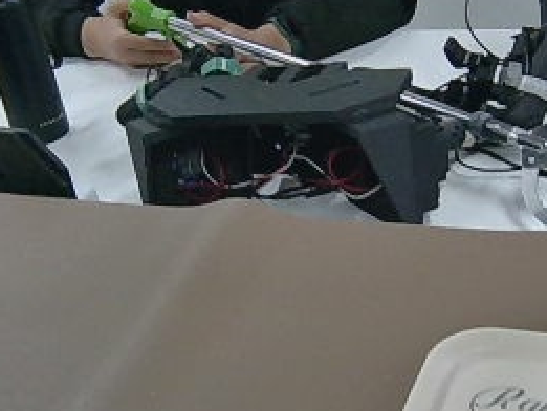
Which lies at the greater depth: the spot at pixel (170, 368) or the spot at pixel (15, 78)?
the spot at pixel (15, 78)
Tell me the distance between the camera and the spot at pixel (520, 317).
roughly 57.3 cm
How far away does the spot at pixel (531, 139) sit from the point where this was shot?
roughly 91.4 cm
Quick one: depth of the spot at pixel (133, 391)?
roughly 58.1 cm
